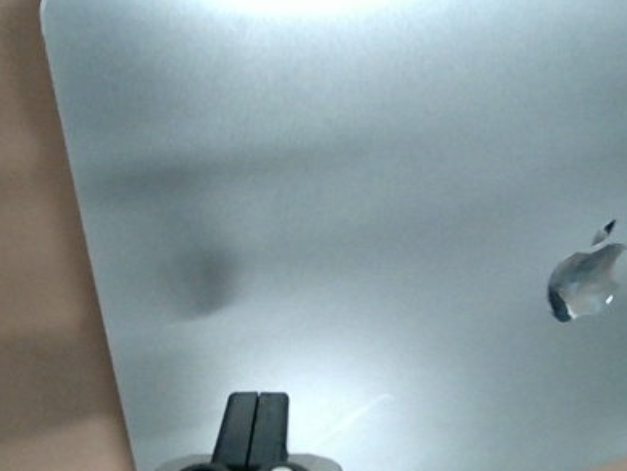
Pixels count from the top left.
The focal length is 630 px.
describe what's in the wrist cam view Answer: A silver, metallic-looking laptop with a shiny apple logo lies on a tan surface, with dark gripper fingers showing at the bottom edge.
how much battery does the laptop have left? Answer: Can't tell the battery level from this photo.
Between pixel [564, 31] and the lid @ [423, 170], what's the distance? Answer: 2.3 inches.
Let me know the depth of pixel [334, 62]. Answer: 6.5 inches.
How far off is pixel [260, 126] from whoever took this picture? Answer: 6.5 inches.
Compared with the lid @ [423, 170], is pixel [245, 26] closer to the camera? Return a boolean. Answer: True
